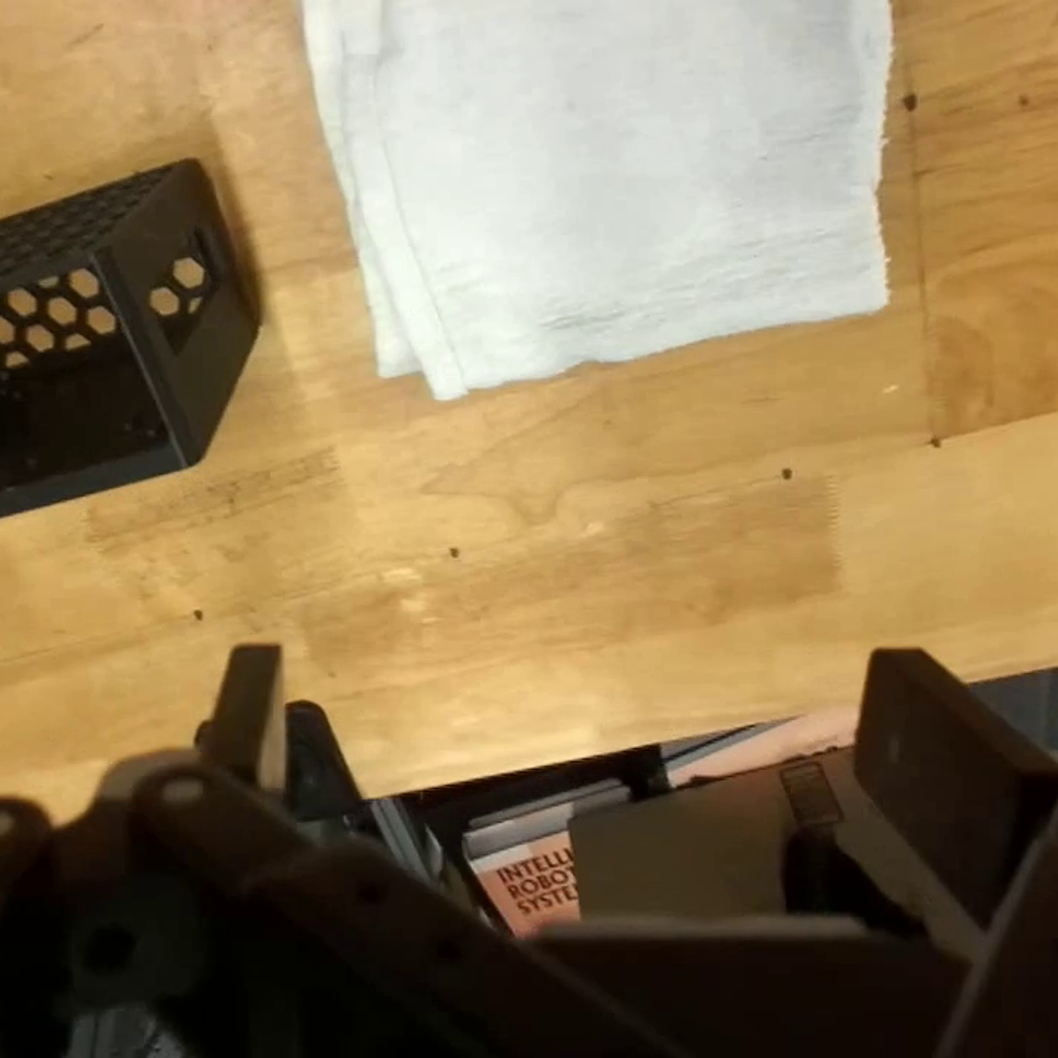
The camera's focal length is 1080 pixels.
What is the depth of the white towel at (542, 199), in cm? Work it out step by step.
Real size: about 20.3 cm
Opposite edges: (347, 199), (875, 199)
Size in pixels = 875 - 347 = 528 px
Depth = focal length * real size / size in pixels = 1080 * 20.3 / 528 = 41.5 cm
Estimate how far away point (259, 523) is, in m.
0.54
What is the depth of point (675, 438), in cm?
49.7
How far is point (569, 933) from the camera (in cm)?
9.7
